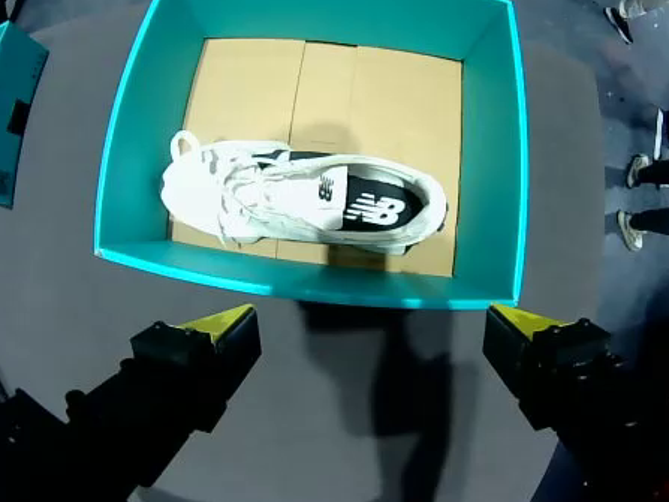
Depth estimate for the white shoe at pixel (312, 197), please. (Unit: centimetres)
25.8 centimetres.
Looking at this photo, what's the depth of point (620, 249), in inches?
46.3 inches.
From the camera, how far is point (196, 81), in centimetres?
34.4 centimetres.
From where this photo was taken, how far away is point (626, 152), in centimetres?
113.7 centimetres.
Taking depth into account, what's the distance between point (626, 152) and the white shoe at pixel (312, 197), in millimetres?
1894 millimetres.
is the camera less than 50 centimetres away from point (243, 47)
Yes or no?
Yes.
